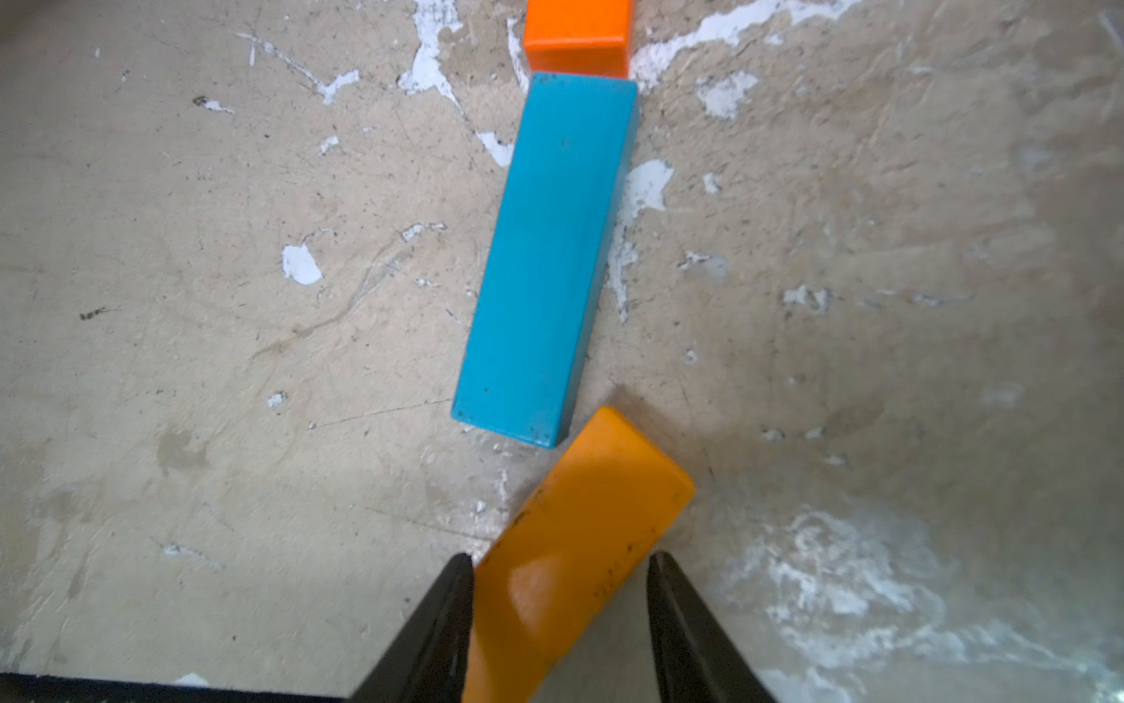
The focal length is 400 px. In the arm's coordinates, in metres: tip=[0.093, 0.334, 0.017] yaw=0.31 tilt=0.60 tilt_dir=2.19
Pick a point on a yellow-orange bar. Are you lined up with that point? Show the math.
Yellow-orange bar: pixel (606, 501)
Going straight down, the gripper lands at: (560, 576)
Error right in the image ≈ 0.011 m
Error up in the image ≈ 0.018 m
Image right, in the arm's axes = (cos(yaw), sin(yaw)) = (cos(0.31), sin(0.31)) = (0.952, 0.305)
Image up, in the arm's axes = (-sin(yaw), cos(yaw)) = (-0.305, 0.952)
Move = error right × image right + error up × image up = 0.011 × (0.952, 0.305) + 0.018 × (-0.305, 0.952) = (0.005, 0.020) m
New position = tip + move = (0.093, 0.334) + (0.005, 0.020) = (0.098, 0.354) m
Distance to move = √(0.005² + 0.020²) = 0.021 m
Lined up (within 0.02 m)? 0.021 ≥ 0.02, so no
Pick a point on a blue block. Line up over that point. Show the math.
Blue block: pixel (533, 323)
Going straight down, the gripper lands at: (560, 576)
Error right in the image ≈ -0.008 m
Error up in the image ≈ 0.058 m
Image right, in the arm's axes = (cos(yaw), sin(yaw)) = (cos(0.31), sin(0.31)) = (0.952, 0.305)
Image up, in the arm's axes = (-sin(yaw), cos(yaw)) = (-0.305, 0.952)
Move = error right × image right + error up × image up = -0.008 × (0.952, 0.305) + 0.058 × (-0.305, 0.952) = (-0.025, 0.053) m
New position = tip + move = (0.093, 0.334) + (-0.025, 0.053) = (0.068, 0.387) m
Distance to move = √((-0.025)² + 0.053²) = 0.059 m
Lined up already (within 0.02 m)? 0.059 ≥ 0.02, so no
